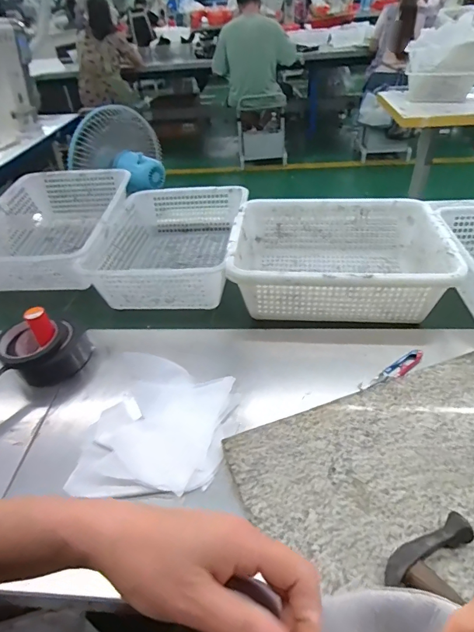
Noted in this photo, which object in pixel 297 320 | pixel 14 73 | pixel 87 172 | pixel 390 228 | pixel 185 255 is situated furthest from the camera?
pixel 14 73

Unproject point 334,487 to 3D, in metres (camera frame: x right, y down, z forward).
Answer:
(0.113, 0.197, 0.452)

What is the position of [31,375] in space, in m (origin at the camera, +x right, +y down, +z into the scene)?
(-0.324, 0.093, 0.618)

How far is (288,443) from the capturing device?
1.636ft

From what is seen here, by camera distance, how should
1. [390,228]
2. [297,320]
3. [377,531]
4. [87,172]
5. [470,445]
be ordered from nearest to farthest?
[377,531] → [470,445] → [297,320] → [390,228] → [87,172]

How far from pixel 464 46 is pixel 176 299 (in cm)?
174.2

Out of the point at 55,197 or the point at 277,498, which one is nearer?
the point at 277,498

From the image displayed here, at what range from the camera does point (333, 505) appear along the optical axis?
17.23 inches

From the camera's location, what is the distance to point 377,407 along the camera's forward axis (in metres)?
0.527

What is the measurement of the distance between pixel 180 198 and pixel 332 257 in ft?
1.381

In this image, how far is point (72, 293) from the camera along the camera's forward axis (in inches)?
33.79

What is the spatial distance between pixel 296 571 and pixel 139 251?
864 mm

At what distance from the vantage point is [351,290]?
66.2 centimetres

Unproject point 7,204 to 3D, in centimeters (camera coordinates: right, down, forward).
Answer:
(-58.6, -28.5, 100.3)

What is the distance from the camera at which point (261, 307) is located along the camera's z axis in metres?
0.723

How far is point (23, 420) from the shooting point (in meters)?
0.588

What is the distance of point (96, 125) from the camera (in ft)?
3.770

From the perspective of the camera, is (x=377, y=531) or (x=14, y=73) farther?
(x=14, y=73)

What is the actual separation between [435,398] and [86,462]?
47.3 centimetres

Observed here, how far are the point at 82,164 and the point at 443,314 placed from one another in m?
1.064

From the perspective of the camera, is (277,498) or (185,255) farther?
(185,255)

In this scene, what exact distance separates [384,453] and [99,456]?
36.0cm

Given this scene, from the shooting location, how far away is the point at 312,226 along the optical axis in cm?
88.6
